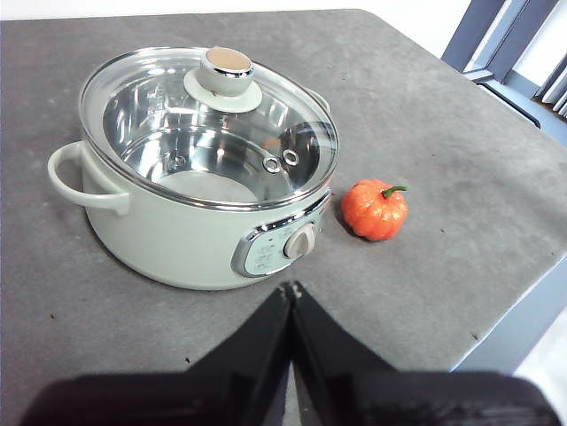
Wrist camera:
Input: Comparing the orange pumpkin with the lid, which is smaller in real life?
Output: the orange pumpkin
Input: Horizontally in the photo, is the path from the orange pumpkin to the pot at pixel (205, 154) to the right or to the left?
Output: left
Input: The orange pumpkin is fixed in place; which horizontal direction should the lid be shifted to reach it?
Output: right
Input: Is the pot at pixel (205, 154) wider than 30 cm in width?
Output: no
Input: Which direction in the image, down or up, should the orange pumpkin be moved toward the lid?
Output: up
